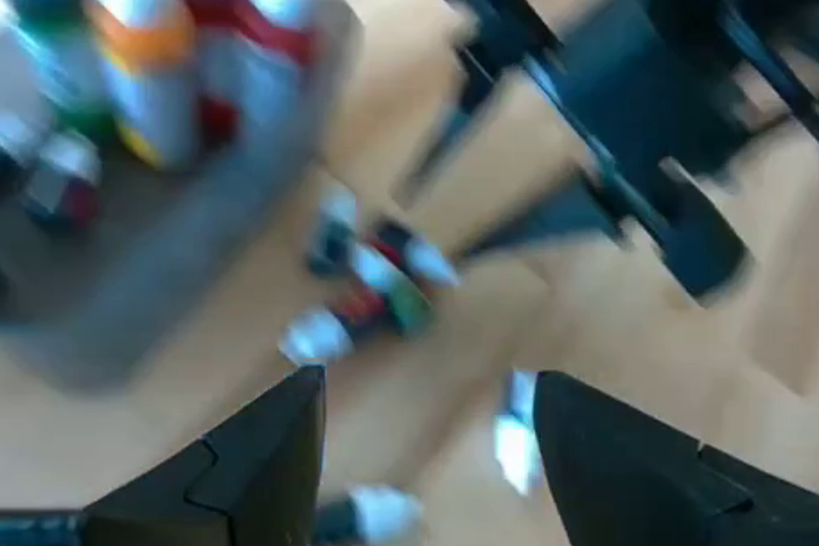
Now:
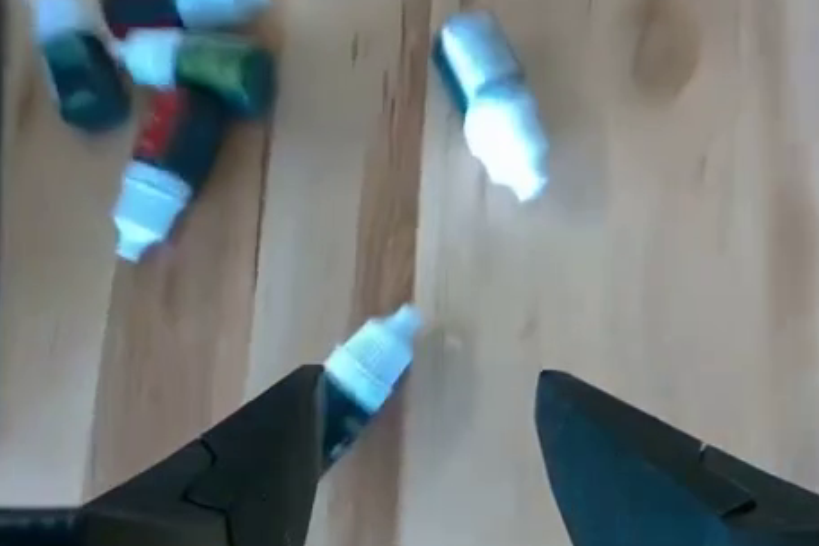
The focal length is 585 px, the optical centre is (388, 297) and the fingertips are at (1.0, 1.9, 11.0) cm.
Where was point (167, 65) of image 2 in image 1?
[381, 279]
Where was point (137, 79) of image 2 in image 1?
[358, 270]
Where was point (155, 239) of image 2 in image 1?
[308, 354]
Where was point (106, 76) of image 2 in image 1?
[339, 256]
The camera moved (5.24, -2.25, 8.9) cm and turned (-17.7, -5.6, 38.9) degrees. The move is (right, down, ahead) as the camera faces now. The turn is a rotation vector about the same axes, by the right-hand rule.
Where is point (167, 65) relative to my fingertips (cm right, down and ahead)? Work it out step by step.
Same point in image 1: (381, 279)
Lens distortion: small
Corrected for the turn = (381, 279) rotated by (17.7, 5.6, -38.9) degrees = (363, 94)
Shift in x = 363 - 167 = 196 px
Pixels from centre = 363 - 388 = -25 px
Depth = (focal length * move right - pixels from centre * move ahead) / shift = (585 * 5.24 - (-25) * 8.9) / 196 = (3065.4 - (-222.5)) / 196 = 3287.9 / 196 = 16.8 cm
Right of the camera = (x - centre x) * depth / focal length = (167 - 388) * 16.8 / 585 = -6.3 cm
Down from the camera = (y - centre y) * depth / focal length = (65 - 297) * 16.8 / 585 = -6.7 cm
From the fingertips = (right, down, depth) - fingertips = (-6.3, -6.7, 16.8) - (1.0, 1.9, 11.0) = (-7.3, -8.6, 5.8) cm
Between the fingers? no
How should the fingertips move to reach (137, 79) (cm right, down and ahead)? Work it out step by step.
Same point in image 1: (358, 270)
Lens distortion: small
Corrected for the turn = (358, 270) rotated by (17.7, 5.6, -38.9) degrees = (339, 102)
Shift in x = 339 - 137 = 202 px
Pixels from centre = 339 - 388 = -49 px
Depth = (focal length * move right - pixels from centre * move ahead) / shift = (585 * 5.24 - (-49) * 8.9) / 202 = (3065.4 - (-436.1)) / 202 = 3501.5 / 202 = 17.3 cm
Right of the camera = (x - centre x) * depth / focal length = (137 - 388) * 17.3 / 585 = -7.4 cm
Down from the camera = (y - centre y) * depth / focal length = (79 - 297) * 17.3 / 585 = -6.4 cm
From the fingertips = (right, down, depth) - fingertips = (-7.4, -6.4, 17.3) - (1.0, 1.9, 11.0) = (-8.4, -8.3, 6.3) cm
Between the fingers? no
